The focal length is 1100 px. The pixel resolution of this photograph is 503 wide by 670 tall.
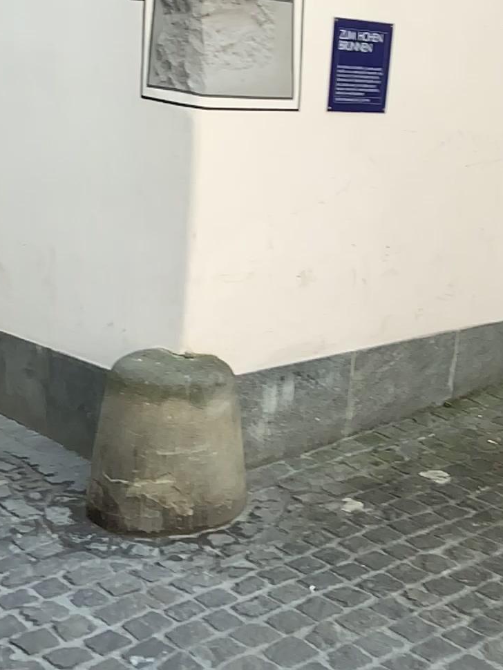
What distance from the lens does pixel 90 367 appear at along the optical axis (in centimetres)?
376

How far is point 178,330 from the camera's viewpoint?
10.9 feet

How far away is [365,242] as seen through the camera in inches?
148

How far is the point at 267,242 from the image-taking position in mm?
3452

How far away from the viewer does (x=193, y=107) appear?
124 inches

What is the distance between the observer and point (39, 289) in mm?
4045

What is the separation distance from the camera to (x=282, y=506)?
3337 mm

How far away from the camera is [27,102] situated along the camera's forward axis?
3998 mm

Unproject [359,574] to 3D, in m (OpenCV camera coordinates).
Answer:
(0.29, 0.63, 2.91)

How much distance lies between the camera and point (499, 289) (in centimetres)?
435

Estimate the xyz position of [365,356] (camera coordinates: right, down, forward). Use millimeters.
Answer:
(403, 76, 3901)

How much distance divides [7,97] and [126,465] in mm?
1631

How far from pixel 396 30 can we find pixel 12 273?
168cm

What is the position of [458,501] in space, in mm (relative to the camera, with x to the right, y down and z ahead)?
(643, 518, 3395)
